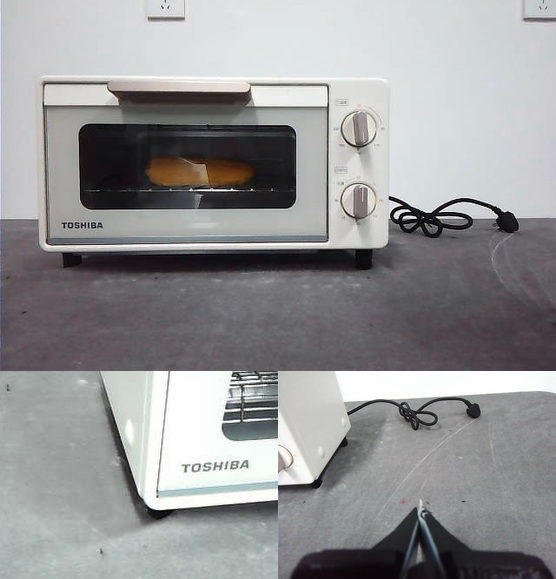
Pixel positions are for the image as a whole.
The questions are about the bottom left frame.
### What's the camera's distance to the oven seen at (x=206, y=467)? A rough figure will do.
28 centimetres or so.

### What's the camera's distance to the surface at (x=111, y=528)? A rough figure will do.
31 centimetres or so.

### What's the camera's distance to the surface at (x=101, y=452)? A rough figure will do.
38 centimetres or so.

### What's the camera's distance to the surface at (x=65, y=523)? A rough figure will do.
31 centimetres or so.

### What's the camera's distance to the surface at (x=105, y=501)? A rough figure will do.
33 centimetres or so.

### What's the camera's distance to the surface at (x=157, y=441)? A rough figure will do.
26 centimetres or so.

